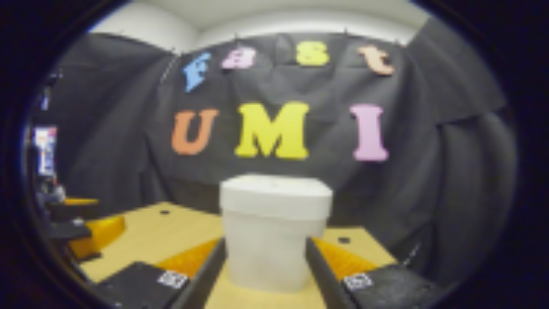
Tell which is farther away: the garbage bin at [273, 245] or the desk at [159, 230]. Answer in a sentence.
The desk is further.
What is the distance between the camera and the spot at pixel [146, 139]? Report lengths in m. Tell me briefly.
Looks like 0.881 m.
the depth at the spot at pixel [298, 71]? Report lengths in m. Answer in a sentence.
I'd say 0.810 m.
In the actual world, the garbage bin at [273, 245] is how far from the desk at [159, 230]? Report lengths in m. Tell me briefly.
0.545 m
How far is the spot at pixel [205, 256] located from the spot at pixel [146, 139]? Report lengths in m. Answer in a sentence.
I'd say 1.156 m.
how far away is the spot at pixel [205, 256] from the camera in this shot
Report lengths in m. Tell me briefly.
Looks like 0.096 m.
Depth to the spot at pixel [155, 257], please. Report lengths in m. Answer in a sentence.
I'd say 0.305 m.
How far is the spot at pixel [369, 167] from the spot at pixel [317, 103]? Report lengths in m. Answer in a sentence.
It's about 0.425 m.
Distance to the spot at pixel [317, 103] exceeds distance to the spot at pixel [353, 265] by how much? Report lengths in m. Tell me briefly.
Looks like 0.680 m.
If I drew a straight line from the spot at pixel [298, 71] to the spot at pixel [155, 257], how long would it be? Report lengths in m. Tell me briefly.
Approximately 1.125 m.
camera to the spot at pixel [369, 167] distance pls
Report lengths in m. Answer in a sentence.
I'd say 0.656 m.
